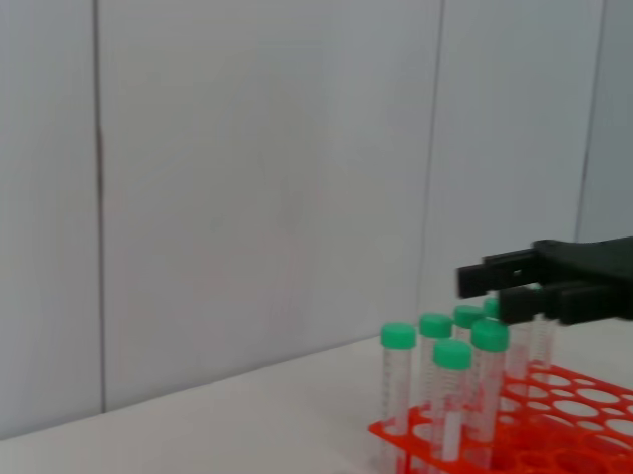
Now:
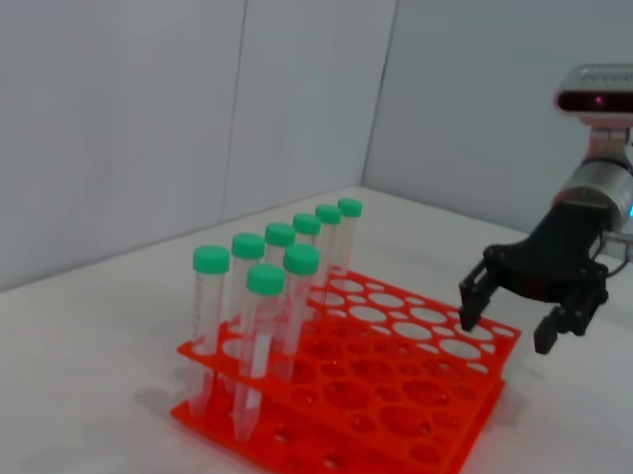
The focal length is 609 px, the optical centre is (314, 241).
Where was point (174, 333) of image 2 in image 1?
[368, 423]
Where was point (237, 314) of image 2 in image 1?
[427, 399]
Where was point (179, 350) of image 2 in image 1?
[369, 429]
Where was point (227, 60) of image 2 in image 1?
[416, 167]
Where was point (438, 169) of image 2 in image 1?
out of view
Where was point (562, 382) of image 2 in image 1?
out of view
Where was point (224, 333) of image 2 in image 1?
[415, 417]
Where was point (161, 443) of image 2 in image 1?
out of view
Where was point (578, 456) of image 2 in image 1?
out of view
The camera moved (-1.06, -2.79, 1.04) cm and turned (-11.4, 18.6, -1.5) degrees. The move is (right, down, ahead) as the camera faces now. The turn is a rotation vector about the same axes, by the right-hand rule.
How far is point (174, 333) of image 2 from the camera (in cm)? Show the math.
Same point in image 1: (368, 423)
Lens distortion: small
With the camera's turn undone = (368, 423) rotated by (11.4, -18.6, 1.5) degrees = (165, 297)
Shift in y = 297 - 333 = -36 px
Pixels from centre = 297 - 241 = 56 px
Depth = (focal length × move down - pixels from centre × move ahead) / shift = (609 × (-2.79) - 56 × 1.04) / (-36) = (-1699.11 - 58.24) / (-36) = -1757.35 / (-36) = 48.8 cm
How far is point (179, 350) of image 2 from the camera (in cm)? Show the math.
Same point in image 1: (369, 429)
Lens distortion: small
With the camera's turn undone = (369, 429) rotated by (11.4, -18.6, 1.5) degrees = (166, 303)
Shift in y = 303 - 350 = -47 px
Pixels from centre = 303 - 241 = 62 px
Depth = (focal length × move down - pixels from centre × move ahead) / shift = (609 × (-2.79) - 62 × 1.04) / (-47) = (-1699.11 - 64.48) / (-47) = -1763.59 / (-47) = 37.5 cm
